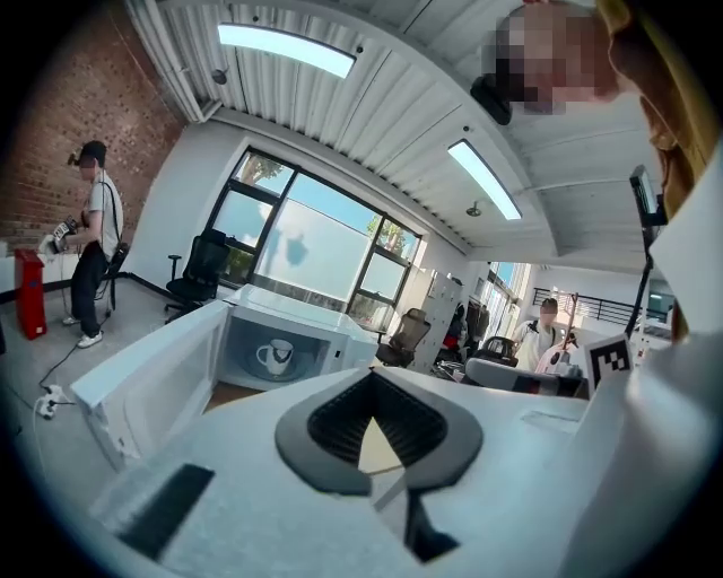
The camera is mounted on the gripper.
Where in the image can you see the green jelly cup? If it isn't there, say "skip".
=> skip
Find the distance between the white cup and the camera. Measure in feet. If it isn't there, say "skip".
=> 1.5
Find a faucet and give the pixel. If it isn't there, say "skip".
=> skip
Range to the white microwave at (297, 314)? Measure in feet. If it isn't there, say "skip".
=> 1.6
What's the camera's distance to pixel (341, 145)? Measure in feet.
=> 6.4
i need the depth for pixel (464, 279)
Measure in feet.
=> 11.8
